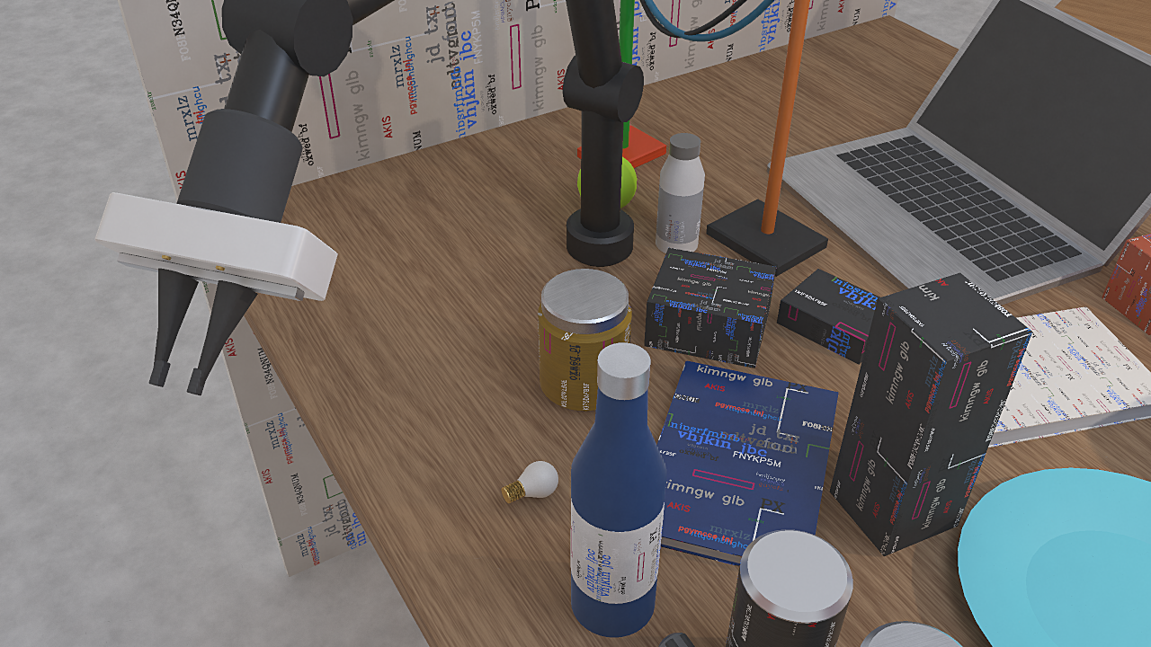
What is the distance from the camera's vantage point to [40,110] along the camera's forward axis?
102.43 inches

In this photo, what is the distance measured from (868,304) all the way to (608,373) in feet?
1.478

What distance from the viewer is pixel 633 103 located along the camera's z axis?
935mm

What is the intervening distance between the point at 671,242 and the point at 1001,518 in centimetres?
41.9

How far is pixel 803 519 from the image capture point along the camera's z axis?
0.765m

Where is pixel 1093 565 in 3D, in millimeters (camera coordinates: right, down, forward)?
(380, 178, 744)

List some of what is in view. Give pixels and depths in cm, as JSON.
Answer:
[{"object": "bulb", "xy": [532, 483], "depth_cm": 77.8}, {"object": "laptop", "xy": [1000, 162], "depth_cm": 112.3}]

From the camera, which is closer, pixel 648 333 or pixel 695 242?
pixel 648 333

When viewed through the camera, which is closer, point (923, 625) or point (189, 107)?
point (923, 625)

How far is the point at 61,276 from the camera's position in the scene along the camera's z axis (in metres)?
2.068

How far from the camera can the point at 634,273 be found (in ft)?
3.347

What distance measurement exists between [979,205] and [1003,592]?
513 millimetres

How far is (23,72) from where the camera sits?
9.083ft

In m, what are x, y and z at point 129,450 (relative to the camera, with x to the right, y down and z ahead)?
(-0.747, 0.213, 1.700)

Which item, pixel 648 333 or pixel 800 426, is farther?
pixel 648 333

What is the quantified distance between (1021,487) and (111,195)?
0.675 meters

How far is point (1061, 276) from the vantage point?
3.280 ft

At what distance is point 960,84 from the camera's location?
1.179 m
